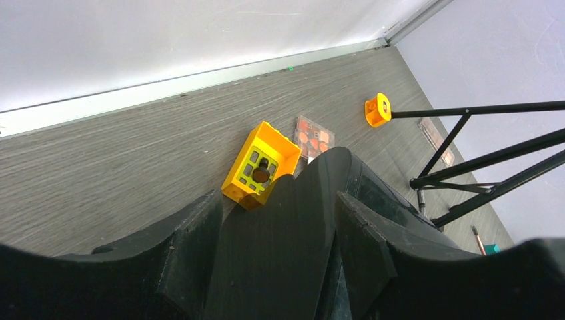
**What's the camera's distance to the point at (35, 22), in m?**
0.193 m from the camera.

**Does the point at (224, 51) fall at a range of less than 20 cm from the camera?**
no

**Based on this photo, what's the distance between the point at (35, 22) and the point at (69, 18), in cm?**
I get 2.0 cm.

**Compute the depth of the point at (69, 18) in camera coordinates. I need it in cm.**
It's roughly 20.4 cm from the lens.

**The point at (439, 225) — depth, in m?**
I'd say 0.425 m.

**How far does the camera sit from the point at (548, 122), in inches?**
About 25.9 in.

